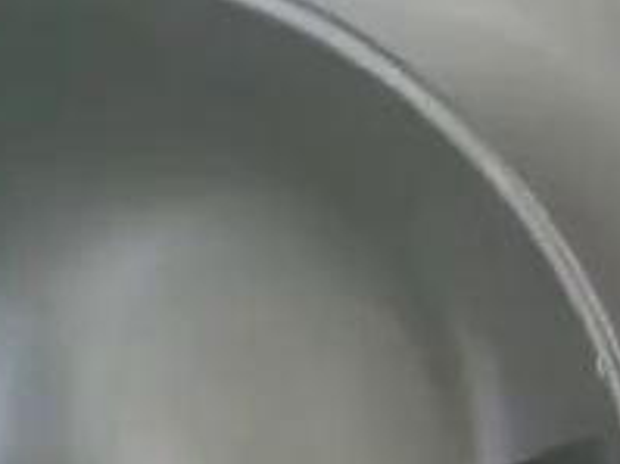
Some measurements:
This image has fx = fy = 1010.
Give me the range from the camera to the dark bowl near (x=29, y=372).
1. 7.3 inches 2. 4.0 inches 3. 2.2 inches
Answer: 1
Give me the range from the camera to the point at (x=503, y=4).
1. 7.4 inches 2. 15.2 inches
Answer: 1
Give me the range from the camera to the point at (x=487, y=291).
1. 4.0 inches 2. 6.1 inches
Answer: 2
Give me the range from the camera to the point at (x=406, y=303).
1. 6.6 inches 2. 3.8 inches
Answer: 1
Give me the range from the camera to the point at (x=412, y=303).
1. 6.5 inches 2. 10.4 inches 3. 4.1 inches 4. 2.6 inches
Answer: 1
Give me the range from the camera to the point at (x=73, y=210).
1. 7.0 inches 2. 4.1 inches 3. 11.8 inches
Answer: 1
